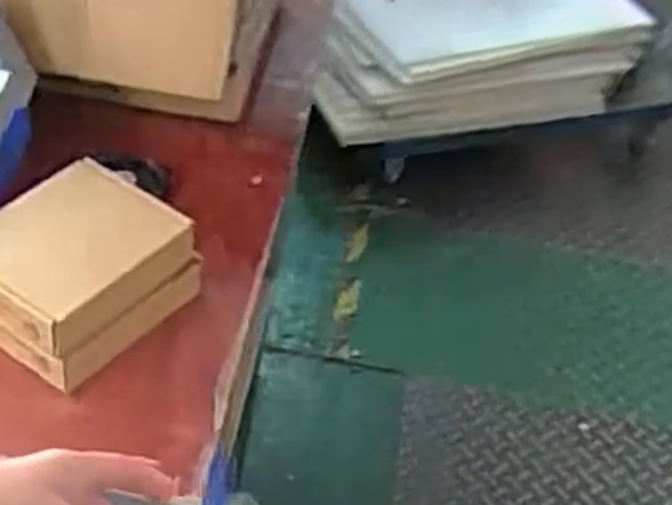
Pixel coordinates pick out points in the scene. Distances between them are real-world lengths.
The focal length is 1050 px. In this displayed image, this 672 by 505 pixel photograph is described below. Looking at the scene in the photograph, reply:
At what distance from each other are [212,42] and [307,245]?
3.294ft

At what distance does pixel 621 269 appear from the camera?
208.2cm

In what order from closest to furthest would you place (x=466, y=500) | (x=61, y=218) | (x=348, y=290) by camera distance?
(x=61, y=218)
(x=466, y=500)
(x=348, y=290)

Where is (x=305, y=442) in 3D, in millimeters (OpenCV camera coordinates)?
(-50, 313, 1717)

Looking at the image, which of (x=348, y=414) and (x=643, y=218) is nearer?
(x=348, y=414)

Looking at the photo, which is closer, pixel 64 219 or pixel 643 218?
pixel 64 219

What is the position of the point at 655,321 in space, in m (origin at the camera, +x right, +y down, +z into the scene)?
(0.603, 0.134, 2.068)

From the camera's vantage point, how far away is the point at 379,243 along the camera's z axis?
2159 mm

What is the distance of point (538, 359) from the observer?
2.141 m

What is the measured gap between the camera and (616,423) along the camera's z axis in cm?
178.5

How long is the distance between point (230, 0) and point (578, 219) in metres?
1.219

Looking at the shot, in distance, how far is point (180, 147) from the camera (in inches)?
44.60

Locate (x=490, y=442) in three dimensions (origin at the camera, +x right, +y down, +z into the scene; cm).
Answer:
(25.1, 31.2, 174.1)

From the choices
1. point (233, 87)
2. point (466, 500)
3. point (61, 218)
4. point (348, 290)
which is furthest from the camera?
point (348, 290)

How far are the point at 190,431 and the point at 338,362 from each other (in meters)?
0.982

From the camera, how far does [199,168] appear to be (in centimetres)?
113.5

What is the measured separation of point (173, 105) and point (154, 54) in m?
0.086

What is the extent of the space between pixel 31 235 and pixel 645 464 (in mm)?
1229

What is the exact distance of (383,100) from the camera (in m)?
2.019

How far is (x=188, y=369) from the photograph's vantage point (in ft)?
2.842

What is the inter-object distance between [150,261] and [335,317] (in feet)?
3.362

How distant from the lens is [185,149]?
1.133 m

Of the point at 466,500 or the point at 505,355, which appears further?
the point at 505,355
